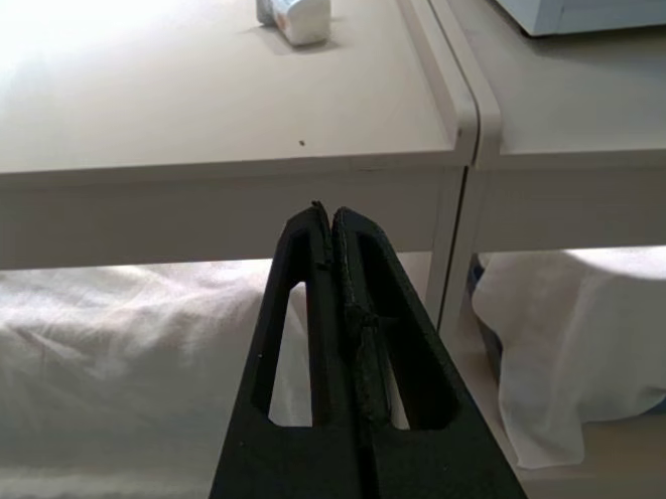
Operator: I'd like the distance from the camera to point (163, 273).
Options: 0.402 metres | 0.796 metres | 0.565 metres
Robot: 0.796 metres
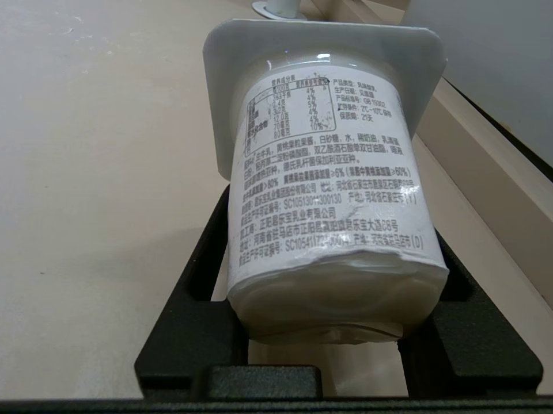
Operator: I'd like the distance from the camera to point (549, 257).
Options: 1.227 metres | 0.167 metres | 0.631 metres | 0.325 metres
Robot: 0.167 metres
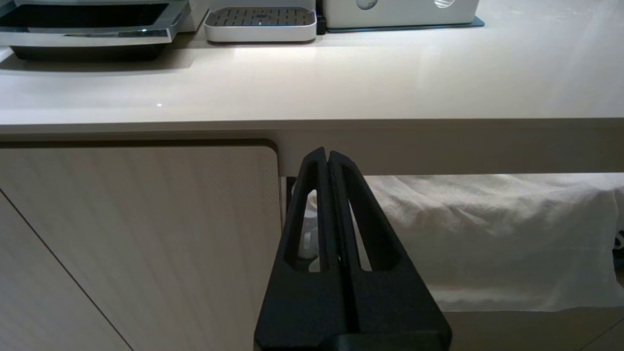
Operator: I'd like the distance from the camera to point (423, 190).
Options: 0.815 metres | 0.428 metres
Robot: 0.815 metres
